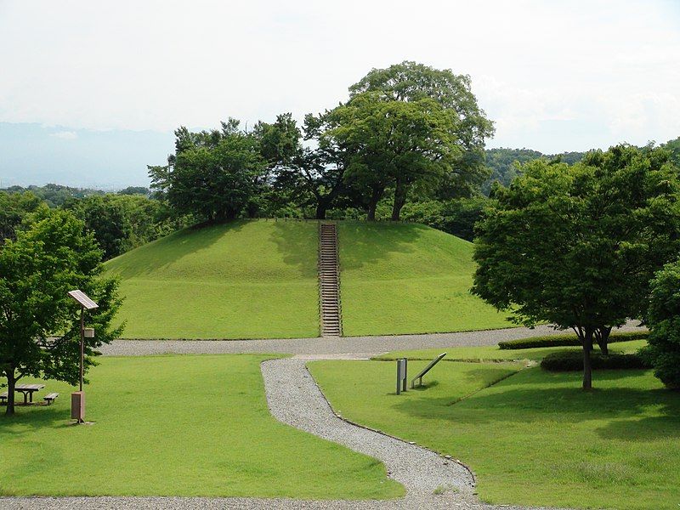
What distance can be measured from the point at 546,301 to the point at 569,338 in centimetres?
1605

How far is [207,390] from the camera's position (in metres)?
30.5

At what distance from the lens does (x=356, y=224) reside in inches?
2753

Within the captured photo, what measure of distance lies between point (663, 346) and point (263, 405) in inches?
612

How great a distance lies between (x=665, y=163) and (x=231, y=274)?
38.3 metres

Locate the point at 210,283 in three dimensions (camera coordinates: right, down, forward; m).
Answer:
(-11.05, 2.43, 57.84)

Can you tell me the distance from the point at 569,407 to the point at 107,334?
18825 mm

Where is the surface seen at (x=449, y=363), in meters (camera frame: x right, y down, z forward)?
(6.06, 6.01, 37.62)

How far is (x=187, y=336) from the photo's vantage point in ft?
157

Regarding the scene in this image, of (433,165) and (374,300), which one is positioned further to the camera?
(433,165)

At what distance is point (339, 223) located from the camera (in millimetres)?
69812

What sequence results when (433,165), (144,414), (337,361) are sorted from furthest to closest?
(433,165) > (337,361) > (144,414)

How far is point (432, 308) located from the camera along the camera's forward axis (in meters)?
54.0

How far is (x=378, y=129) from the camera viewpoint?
65.6 metres

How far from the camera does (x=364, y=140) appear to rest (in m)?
66.1

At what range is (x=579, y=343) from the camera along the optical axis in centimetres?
4303

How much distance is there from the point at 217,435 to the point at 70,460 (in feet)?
15.2

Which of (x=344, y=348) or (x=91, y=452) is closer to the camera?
(x=91, y=452)

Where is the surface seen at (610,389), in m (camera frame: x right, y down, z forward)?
(11.34, 5.64, 28.42)

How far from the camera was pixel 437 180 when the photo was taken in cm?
6838

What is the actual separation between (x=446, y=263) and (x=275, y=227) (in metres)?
17.7

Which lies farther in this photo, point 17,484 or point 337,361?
point 337,361

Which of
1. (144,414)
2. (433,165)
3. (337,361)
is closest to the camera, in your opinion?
(144,414)
